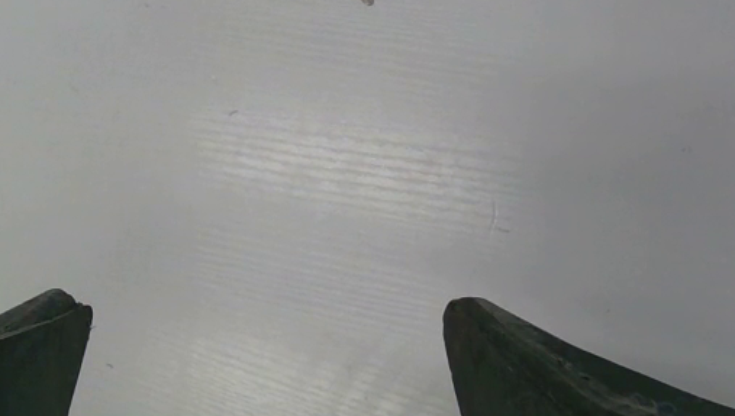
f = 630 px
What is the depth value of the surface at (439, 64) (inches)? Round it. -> 13 in
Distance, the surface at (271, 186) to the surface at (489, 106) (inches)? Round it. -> 5 in
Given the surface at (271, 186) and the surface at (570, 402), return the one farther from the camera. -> the surface at (271, 186)
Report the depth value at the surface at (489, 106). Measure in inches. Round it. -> 13 in
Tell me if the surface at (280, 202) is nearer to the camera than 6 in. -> no
